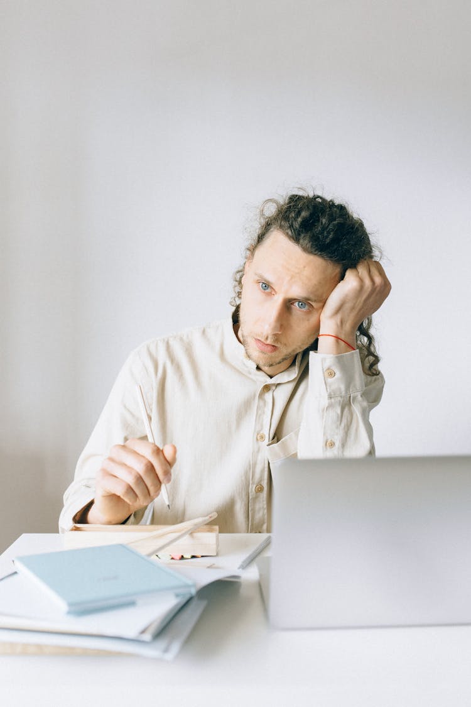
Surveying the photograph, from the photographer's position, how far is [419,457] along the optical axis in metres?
0.66

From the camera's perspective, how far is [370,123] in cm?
241

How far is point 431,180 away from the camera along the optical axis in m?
2.42

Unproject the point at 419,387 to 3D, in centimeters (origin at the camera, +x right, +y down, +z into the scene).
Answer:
(67, 12, 245)

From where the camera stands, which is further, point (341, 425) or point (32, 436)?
point (32, 436)

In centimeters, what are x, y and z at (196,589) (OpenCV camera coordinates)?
(-4, 23, 66)

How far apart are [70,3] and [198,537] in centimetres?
203

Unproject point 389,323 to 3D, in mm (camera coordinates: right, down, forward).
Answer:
(561, -107, 2432)

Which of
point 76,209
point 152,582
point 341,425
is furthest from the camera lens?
point 76,209

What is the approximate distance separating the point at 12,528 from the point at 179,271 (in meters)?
1.07

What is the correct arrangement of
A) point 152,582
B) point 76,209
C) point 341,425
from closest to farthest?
point 152,582
point 341,425
point 76,209

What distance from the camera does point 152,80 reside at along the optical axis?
2.32 meters

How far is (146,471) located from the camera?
0.92 m

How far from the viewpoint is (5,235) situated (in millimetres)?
2266

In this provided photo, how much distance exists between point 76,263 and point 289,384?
45.1 inches

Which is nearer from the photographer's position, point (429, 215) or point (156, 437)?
point (156, 437)

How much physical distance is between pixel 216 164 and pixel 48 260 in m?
0.67

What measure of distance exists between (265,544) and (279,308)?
1.79 feet

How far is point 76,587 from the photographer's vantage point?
24.2 inches

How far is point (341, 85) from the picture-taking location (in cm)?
238

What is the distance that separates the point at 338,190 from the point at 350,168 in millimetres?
90

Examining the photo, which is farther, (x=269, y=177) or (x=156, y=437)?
(x=269, y=177)

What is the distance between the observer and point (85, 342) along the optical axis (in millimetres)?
2312
